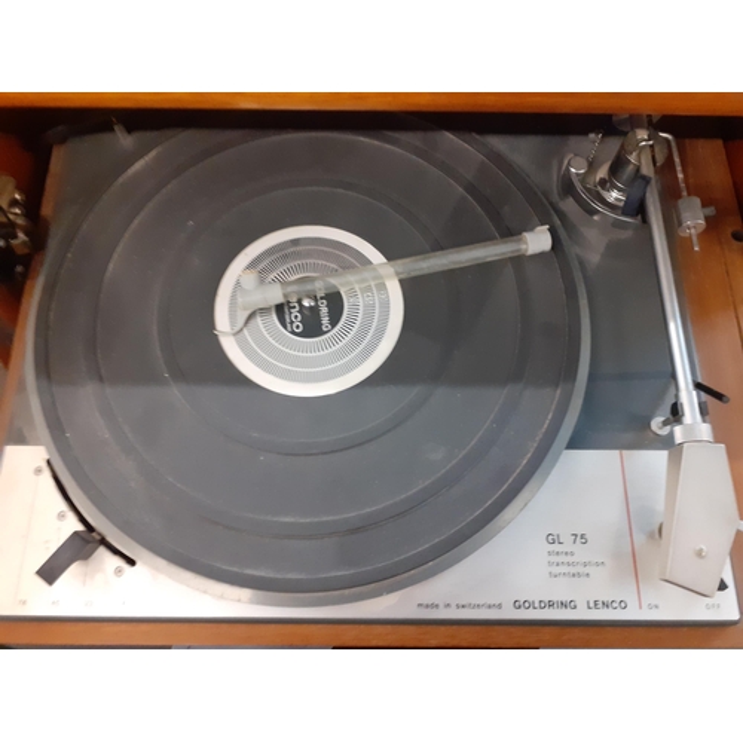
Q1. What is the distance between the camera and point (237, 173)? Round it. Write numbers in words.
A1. fifty-eight centimetres

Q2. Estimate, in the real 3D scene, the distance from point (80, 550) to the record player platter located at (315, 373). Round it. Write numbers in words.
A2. sixteen centimetres

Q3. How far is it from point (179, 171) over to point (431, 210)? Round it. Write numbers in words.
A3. fifteen centimetres

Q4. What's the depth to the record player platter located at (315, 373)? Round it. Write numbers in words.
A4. fifty-four centimetres

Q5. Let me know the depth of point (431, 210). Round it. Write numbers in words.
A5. fifty-seven centimetres

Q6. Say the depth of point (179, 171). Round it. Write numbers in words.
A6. fifty-seven centimetres

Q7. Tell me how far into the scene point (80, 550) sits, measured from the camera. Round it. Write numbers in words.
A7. forty-nine centimetres

